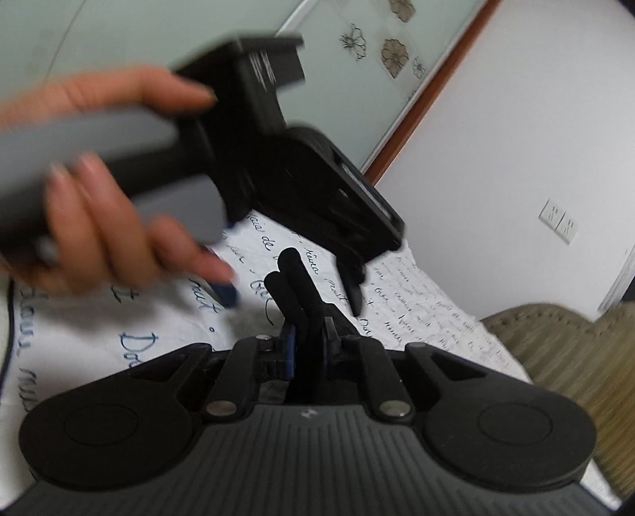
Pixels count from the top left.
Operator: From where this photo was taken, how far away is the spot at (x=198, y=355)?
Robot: About 8.1 cm.
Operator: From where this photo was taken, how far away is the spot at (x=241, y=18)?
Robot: About 51.6 cm.
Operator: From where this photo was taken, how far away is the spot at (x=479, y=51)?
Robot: About 101.6 cm.
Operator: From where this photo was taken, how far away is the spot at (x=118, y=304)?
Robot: About 14.9 cm.
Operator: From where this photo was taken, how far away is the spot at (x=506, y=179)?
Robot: About 97.9 cm.
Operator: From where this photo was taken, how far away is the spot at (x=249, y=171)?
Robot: About 13.1 cm.
